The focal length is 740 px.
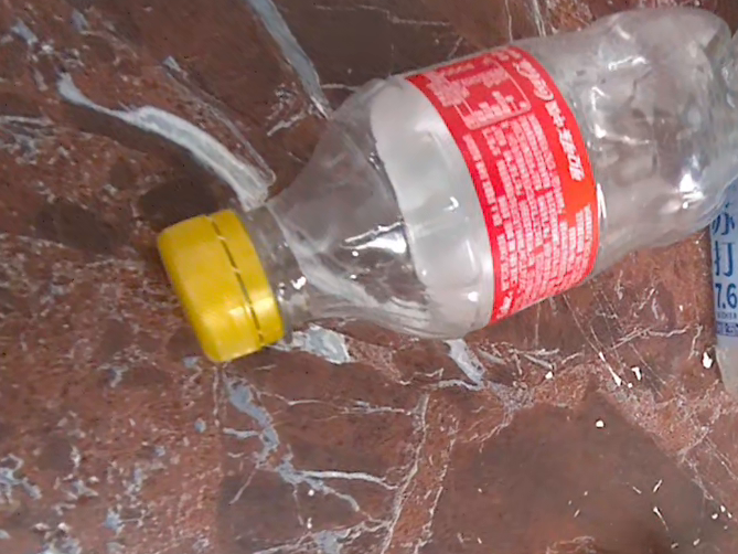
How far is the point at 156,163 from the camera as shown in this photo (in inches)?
7.77

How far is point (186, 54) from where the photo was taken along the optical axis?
0.201m

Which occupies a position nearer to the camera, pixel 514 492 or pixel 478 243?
pixel 478 243

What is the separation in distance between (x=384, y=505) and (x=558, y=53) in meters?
0.127

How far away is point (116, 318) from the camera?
0.192 meters

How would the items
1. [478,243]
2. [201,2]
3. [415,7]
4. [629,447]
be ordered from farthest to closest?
[629,447], [415,7], [201,2], [478,243]

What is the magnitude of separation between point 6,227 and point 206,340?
4.6 centimetres

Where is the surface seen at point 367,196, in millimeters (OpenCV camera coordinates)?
(1, -16, 175)

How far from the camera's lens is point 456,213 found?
0.561 feet

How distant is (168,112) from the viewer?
19.9cm

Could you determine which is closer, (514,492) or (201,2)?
(201,2)

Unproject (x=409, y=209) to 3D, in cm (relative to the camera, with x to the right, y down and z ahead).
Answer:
(1.0, -1.3, 17.2)

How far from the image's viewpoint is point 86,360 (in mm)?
189

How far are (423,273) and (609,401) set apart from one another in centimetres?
12.2

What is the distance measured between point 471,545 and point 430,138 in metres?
0.126

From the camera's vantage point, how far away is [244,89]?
0.679ft

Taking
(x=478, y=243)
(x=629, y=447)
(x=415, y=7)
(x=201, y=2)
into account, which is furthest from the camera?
(x=629, y=447)

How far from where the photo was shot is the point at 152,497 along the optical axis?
194 millimetres

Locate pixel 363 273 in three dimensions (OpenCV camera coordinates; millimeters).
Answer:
(0, 0, 178)

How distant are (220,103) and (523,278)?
0.274 ft

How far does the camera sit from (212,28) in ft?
0.668

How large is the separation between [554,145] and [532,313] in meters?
0.081

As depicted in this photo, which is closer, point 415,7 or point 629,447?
point 415,7
